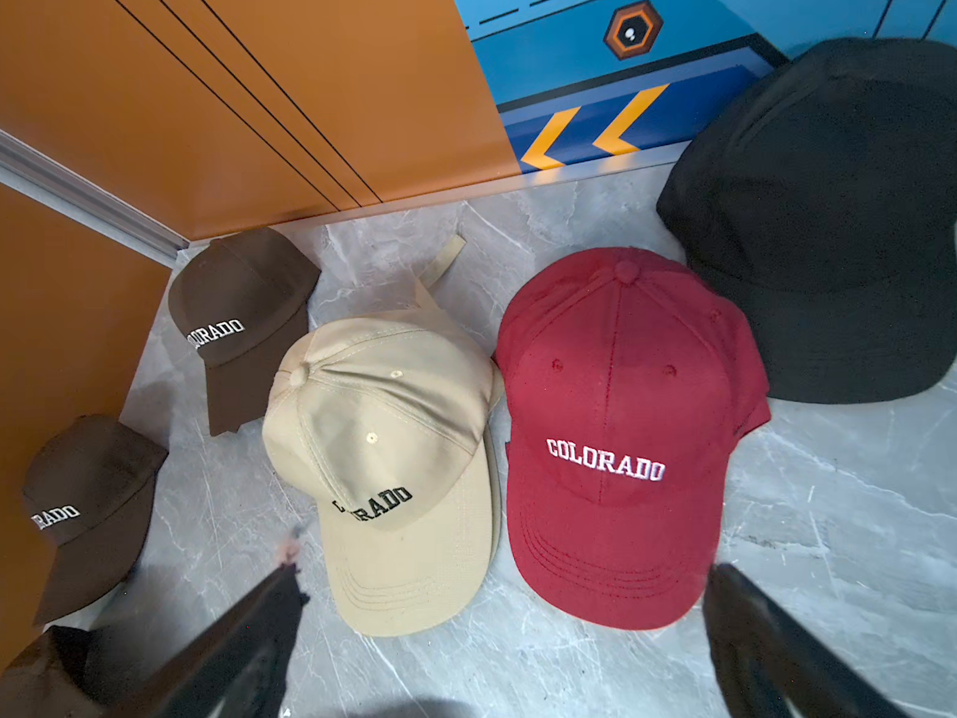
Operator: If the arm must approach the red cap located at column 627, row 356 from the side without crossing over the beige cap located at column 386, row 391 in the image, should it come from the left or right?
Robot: right
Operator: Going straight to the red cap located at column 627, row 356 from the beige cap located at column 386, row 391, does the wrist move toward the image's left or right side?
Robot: right
